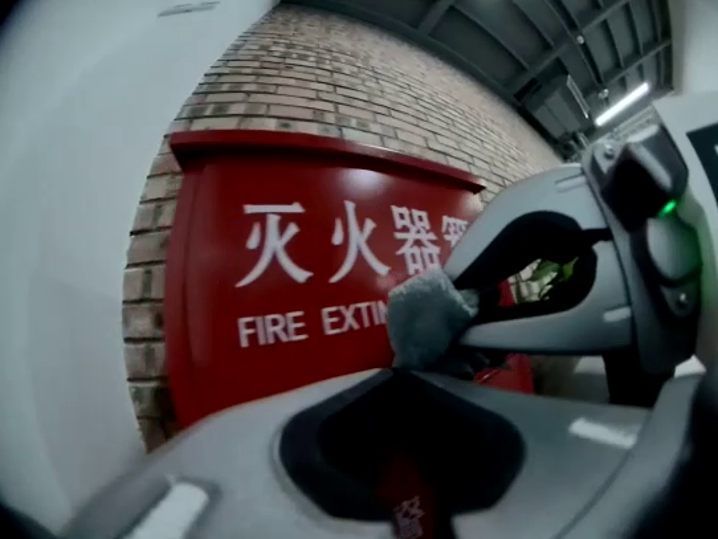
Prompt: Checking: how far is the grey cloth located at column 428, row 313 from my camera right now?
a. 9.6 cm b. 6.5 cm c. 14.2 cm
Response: a. 9.6 cm

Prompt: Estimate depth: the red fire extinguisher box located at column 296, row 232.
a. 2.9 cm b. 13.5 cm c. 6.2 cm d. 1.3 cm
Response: b. 13.5 cm

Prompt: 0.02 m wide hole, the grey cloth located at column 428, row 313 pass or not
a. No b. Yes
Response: a. No

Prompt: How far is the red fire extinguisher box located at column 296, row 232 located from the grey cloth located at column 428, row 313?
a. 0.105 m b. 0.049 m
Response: a. 0.105 m

